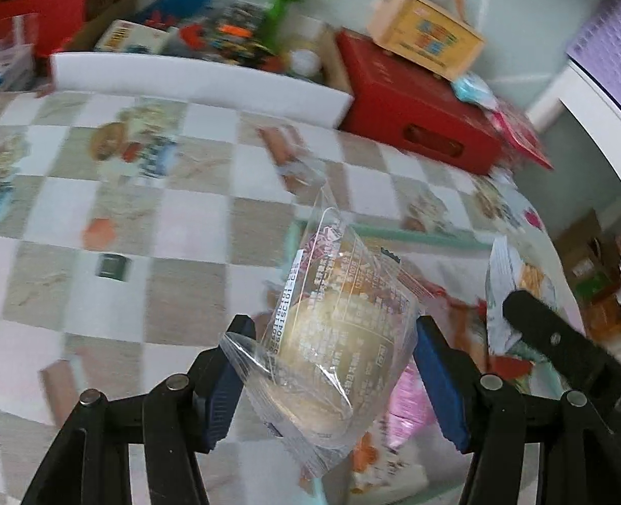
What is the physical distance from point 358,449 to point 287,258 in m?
0.161

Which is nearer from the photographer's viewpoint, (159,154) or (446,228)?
(159,154)

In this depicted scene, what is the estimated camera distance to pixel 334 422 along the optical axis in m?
0.096

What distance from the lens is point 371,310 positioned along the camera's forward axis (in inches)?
4.23

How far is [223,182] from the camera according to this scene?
275 millimetres

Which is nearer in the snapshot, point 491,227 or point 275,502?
point 275,502

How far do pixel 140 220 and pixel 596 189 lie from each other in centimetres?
176.5

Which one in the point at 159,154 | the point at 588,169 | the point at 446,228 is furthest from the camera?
the point at 588,169

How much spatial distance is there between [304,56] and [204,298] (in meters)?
0.365

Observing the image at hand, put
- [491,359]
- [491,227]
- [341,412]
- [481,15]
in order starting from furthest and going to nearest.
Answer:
[481,15] > [491,227] > [491,359] > [341,412]

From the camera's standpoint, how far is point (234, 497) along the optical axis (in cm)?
15.3

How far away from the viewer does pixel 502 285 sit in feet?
0.472

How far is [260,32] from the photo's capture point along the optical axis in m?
0.473

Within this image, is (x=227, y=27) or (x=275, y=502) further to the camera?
(x=227, y=27)

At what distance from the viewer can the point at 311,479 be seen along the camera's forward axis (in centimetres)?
17.6

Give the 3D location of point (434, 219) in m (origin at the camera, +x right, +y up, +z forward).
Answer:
(0.151, 0.040, 0.360)

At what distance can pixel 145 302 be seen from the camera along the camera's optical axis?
20.1 centimetres

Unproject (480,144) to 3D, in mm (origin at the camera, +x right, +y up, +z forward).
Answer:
(328, 207, 515)

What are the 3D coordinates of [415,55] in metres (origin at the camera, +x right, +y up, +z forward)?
(0.203, 0.389, 0.505)

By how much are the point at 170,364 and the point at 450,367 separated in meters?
0.176

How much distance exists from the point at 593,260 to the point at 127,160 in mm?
1911

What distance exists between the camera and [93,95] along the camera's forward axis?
264 millimetres

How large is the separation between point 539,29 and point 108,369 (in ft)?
3.279
